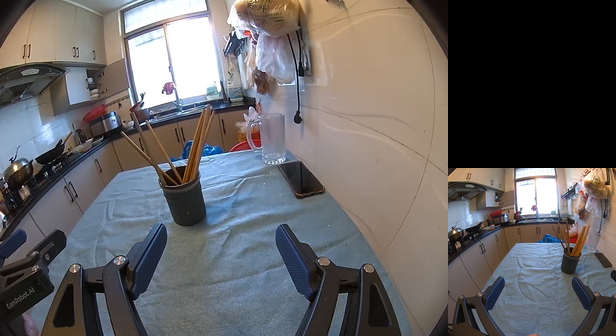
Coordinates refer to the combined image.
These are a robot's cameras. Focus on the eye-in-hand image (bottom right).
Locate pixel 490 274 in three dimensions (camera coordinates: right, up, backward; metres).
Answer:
(-0.681, -0.359, -1.130)

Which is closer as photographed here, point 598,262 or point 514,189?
point 598,262

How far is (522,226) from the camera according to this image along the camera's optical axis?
1.505 m

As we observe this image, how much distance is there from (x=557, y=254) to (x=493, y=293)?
1.508ft

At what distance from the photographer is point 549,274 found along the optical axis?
0.339m

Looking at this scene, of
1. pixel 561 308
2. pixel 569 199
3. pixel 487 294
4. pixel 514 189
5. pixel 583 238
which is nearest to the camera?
pixel 487 294

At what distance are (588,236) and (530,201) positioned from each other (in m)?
1.662

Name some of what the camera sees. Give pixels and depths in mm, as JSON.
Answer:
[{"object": "dark grey cylindrical holder", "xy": [570, 263], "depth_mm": 300}, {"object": "wrinkled pale-blue tablecloth", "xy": [533, 261], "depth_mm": 443}]

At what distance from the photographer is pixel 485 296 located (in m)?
0.064

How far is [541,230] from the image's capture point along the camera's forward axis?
4.879ft

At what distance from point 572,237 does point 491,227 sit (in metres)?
1.435

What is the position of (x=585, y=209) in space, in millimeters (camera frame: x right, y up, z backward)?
(539, 444, -585)

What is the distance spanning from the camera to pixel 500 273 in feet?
1.208

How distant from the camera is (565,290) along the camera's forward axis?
0.833 ft

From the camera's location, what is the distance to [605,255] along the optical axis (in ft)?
1.622

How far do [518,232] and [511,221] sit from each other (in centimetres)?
33.9

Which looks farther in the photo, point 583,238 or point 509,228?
point 509,228

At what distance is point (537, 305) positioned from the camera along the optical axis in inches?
8.50
